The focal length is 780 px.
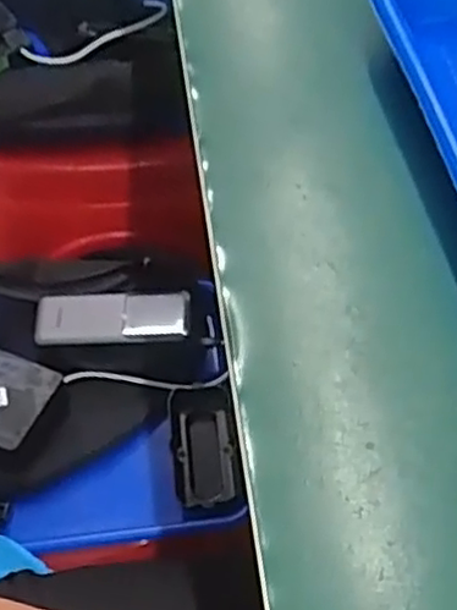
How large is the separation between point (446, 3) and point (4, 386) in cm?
43.2

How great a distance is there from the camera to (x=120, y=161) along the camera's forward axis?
2.544 feet

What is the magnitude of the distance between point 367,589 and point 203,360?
0.447 meters

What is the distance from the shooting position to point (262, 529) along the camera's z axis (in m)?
0.270

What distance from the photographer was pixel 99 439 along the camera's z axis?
65.5 centimetres

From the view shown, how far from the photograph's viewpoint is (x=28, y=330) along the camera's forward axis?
28.05 inches

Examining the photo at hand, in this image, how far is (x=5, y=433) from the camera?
63.3 cm

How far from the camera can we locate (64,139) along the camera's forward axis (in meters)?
0.775

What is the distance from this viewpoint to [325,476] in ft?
0.929

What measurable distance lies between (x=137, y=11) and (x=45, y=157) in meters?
0.180

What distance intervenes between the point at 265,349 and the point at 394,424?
61 millimetres

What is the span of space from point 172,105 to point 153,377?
0.275 meters

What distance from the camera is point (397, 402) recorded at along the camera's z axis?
0.987ft

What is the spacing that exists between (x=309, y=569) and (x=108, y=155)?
575mm

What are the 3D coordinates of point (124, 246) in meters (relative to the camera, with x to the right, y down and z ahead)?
(-0.102, -0.054, 0.839)

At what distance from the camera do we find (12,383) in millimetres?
660

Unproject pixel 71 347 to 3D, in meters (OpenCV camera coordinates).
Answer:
(-0.130, 0.040, 0.686)

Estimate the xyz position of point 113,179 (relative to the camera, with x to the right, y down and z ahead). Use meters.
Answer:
(-0.103, -0.110, 0.783)
